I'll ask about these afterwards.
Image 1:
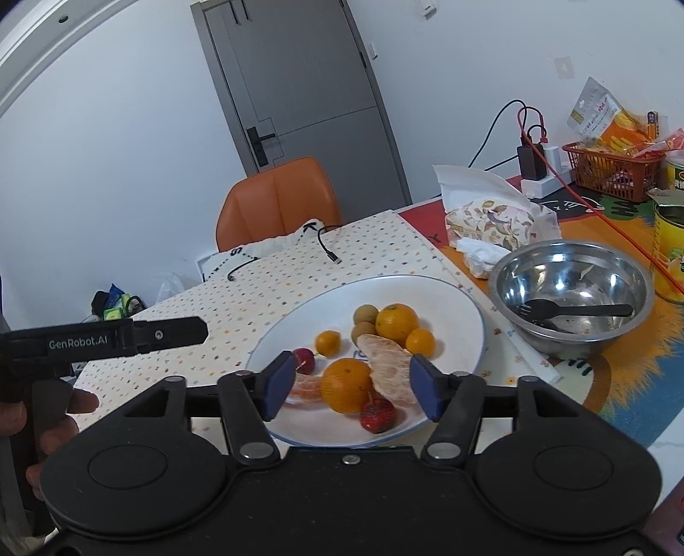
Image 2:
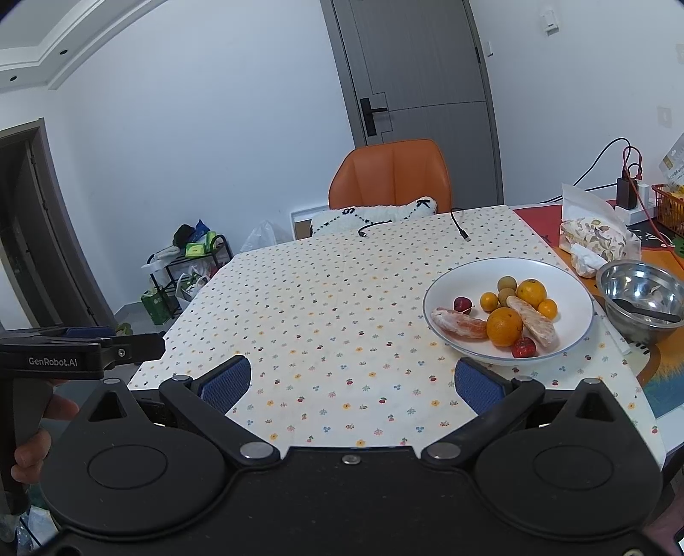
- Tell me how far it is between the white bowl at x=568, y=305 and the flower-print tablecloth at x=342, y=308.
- Around 312 mm.
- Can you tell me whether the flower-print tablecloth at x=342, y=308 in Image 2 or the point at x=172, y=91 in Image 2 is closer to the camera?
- The flower-print tablecloth at x=342, y=308 in Image 2.
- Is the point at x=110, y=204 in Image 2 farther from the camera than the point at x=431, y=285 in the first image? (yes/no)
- Yes.
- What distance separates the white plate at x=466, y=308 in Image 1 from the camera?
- Around 251 mm.
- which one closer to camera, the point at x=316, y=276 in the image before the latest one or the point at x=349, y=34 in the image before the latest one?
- The point at x=316, y=276 in the image before the latest one.
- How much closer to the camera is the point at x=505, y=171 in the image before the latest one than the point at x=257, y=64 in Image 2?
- 632 mm.
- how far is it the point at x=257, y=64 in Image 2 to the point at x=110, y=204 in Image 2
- Around 1583 mm.
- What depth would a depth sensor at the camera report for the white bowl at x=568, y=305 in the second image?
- Around 320 mm.
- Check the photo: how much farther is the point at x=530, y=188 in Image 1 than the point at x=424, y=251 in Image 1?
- Around 80 mm.
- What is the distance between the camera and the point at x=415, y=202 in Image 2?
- Around 1031 mm.
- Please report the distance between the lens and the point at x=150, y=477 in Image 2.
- Around 41 mm.
